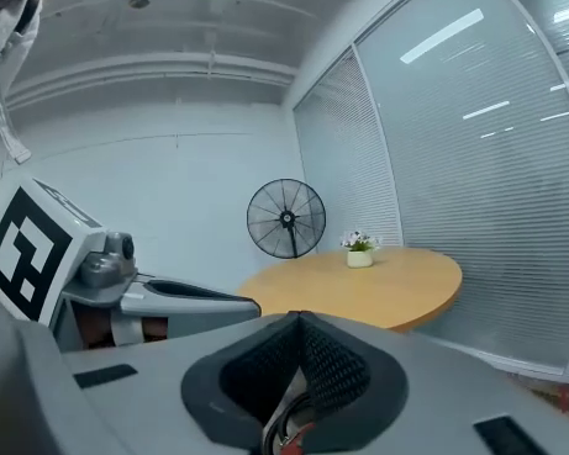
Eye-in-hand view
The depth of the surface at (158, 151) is 170.6 cm.
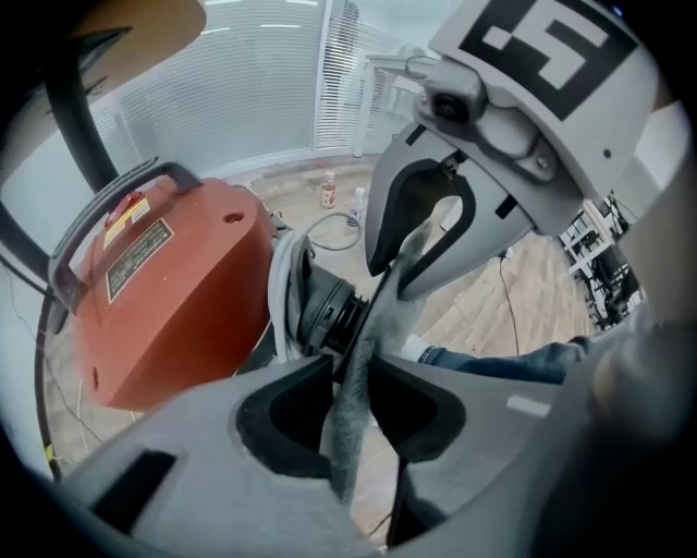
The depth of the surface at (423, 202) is 11.4 cm.
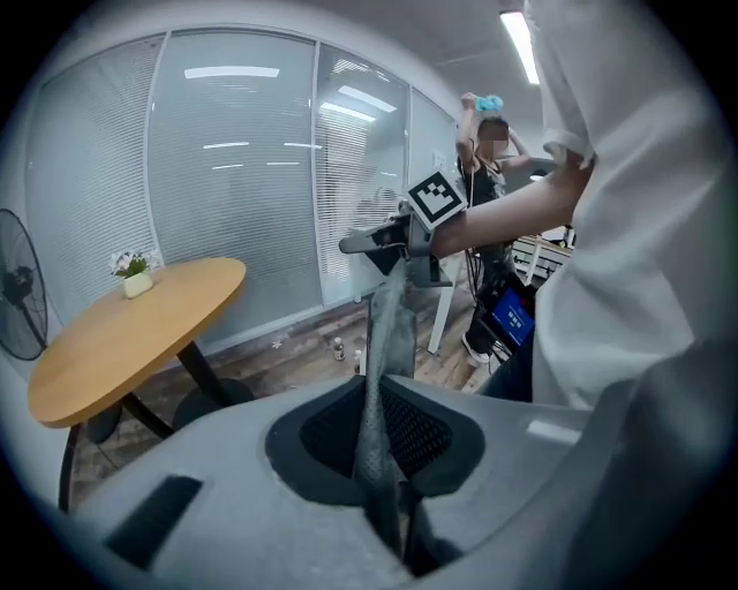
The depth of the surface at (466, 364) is 108.4 cm.
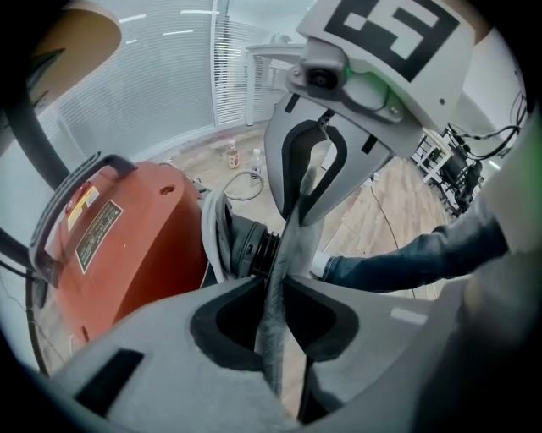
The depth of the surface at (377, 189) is 90.4 cm.
